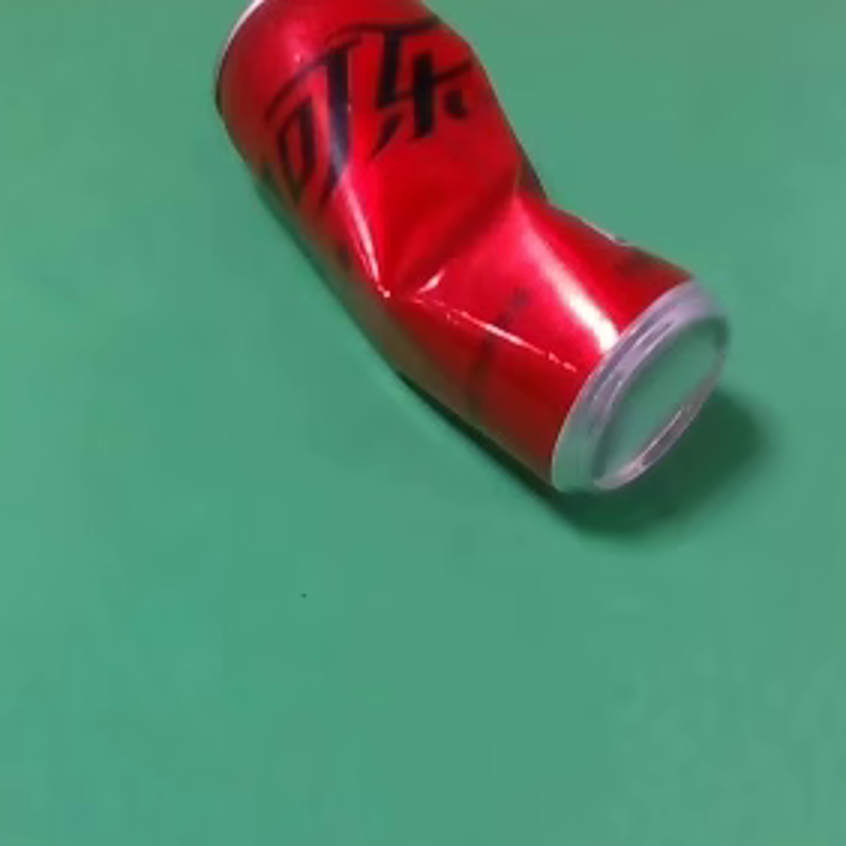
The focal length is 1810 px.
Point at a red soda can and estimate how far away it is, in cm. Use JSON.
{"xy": [574, 346], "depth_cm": 38.0}
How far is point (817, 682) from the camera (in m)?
0.394
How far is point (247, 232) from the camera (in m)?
0.465
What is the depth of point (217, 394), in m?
0.437
